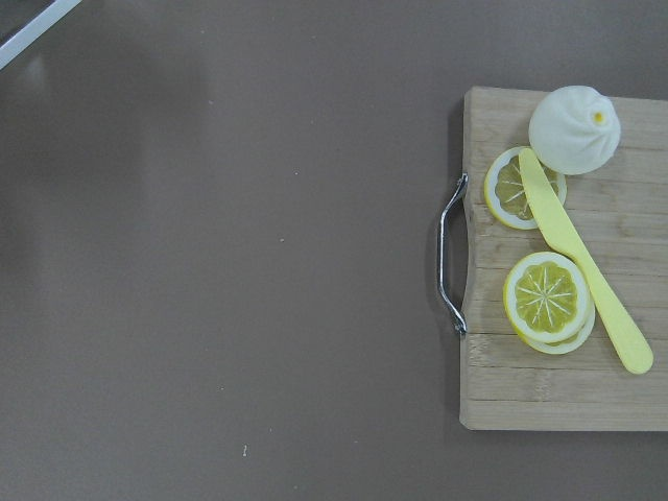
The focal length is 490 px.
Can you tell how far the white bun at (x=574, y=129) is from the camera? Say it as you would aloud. thirty-one centimetres
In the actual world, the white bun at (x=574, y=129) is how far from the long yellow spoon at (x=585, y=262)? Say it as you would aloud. nine centimetres
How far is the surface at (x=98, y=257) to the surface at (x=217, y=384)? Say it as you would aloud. eleven centimetres
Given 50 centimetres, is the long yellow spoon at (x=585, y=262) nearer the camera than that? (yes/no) yes
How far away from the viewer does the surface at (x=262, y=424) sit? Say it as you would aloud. thirty-two centimetres
